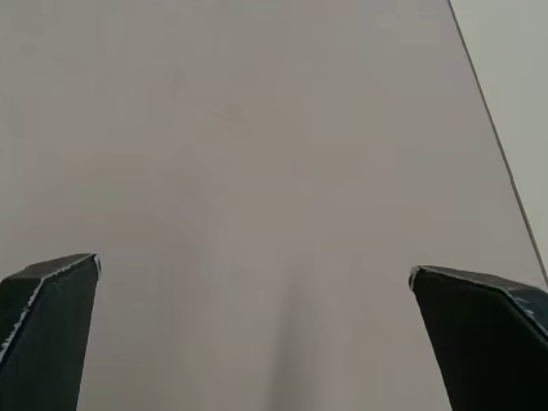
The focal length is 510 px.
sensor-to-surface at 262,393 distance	6 inches.
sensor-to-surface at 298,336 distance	7 inches.
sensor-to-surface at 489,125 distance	11 inches.
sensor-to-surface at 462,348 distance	3 inches.
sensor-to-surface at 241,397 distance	6 inches.
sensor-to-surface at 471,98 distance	11 inches.
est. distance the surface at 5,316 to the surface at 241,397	4 inches.
